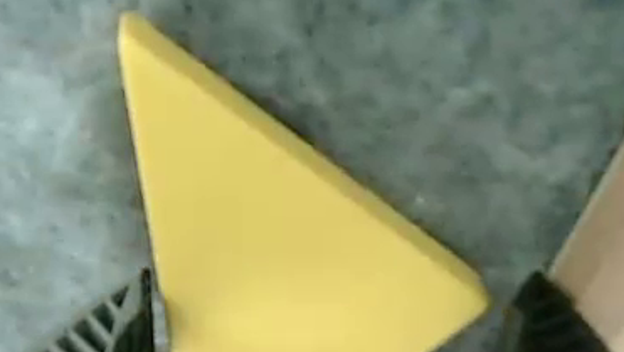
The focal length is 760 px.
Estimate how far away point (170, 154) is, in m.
0.105
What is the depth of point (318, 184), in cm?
10.8
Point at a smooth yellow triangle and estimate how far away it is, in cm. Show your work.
Pixel: (305, 292)
Edge pixels: (157, 266), (409, 223)
Size in the image = √((409 - 157)² + (266 - 223)²) = 256 px
Real size ≈ 3.9 cm
Depth = focal length × real size / size in the image = 760 × 3.9 / 256 = 11.6 cm
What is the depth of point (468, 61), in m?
0.105
